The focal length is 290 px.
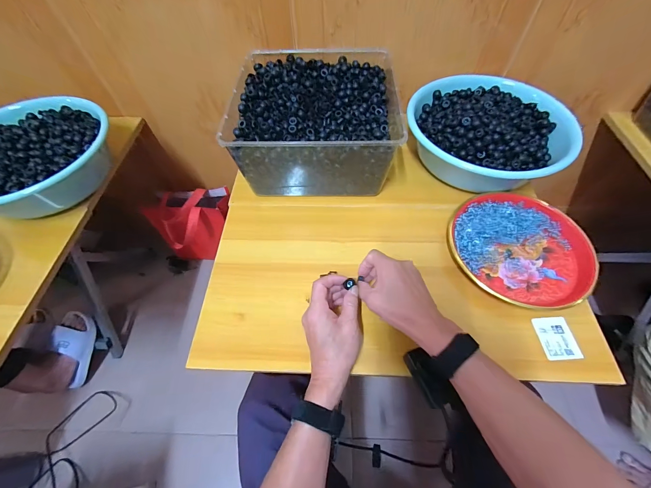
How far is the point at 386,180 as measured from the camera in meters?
0.588

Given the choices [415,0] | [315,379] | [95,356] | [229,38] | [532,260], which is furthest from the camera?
[95,356]

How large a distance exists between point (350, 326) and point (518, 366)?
266 mm

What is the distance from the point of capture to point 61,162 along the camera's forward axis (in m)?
0.521

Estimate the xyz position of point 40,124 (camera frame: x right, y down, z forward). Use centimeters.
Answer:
(-55.1, -23.1, 56.0)

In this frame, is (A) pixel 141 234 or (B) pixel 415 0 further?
(A) pixel 141 234

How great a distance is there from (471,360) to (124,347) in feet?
3.332

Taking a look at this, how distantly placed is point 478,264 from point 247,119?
1.546 ft

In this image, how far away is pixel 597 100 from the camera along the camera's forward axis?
66.8 centimetres

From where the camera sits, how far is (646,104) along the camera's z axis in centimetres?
62.6

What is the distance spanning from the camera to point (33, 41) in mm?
589

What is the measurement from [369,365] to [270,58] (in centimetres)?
60.9

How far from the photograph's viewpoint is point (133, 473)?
0.726 meters

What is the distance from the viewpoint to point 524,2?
1.690 feet

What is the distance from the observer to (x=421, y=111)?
0.591 m

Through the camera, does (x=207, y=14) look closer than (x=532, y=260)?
No

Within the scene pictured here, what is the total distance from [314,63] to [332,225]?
1.068 feet

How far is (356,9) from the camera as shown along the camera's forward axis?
0.536m

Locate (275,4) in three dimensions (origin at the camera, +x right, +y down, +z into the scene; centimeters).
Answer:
(-9.2, -43.9, 53.0)

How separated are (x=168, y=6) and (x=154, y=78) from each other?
151mm

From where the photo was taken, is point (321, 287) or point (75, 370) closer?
point (321, 287)

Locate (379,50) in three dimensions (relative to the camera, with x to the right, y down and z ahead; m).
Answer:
(0.108, -0.389, 0.581)

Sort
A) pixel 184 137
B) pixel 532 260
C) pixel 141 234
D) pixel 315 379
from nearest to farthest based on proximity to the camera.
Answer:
1. pixel 315 379
2. pixel 532 260
3. pixel 184 137
4. pixel 141 234
